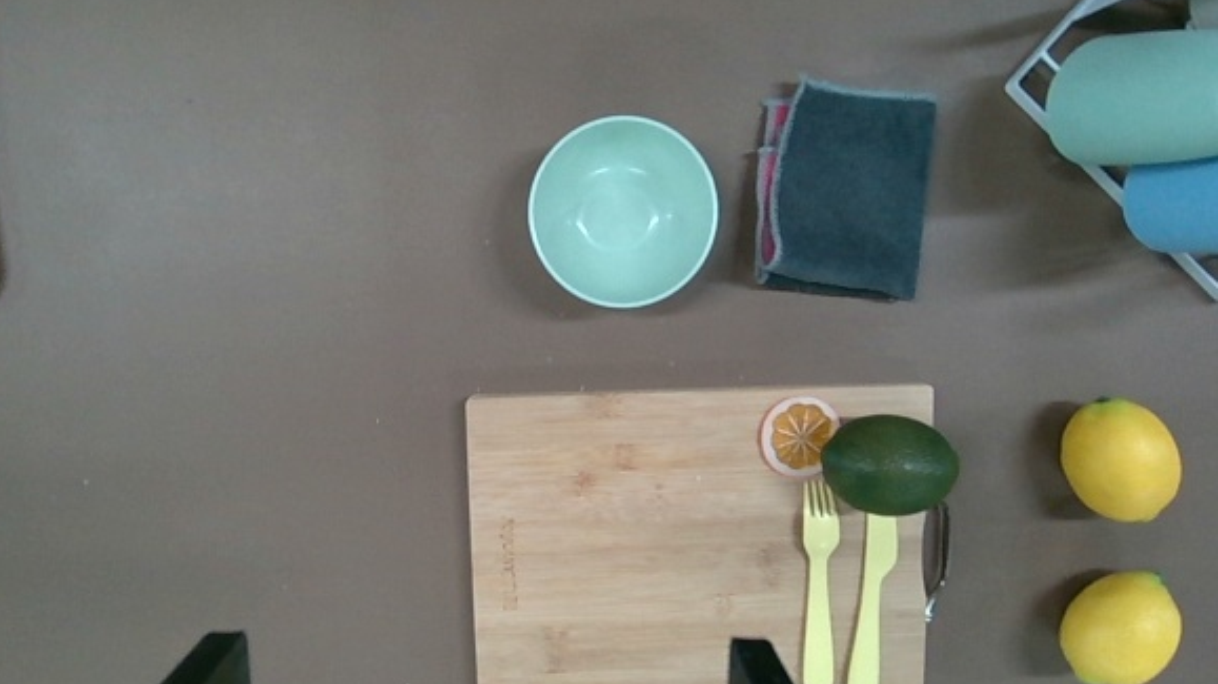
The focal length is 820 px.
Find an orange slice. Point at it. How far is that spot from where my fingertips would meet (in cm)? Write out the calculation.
Where the fingertips would meet: at (495, 657), depth ≈ 16.4 cm
Orange slice: at (800, 426), depth ≈ 56.6 cm
Ahead = object depth − fingertip depth = 56.6 − 16.4 = 40.2 cm
Right of the fingertips ≈ 18.5 cm
Down from the fingertips ≈ -1.4 cm
Total distance = √(ahead² + right² + down²) = √(40.2² + 18.5² + (-1.4)²) = 44.3 cm
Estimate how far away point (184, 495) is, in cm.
58.7
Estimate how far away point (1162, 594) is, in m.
0.55
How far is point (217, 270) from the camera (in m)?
0.57
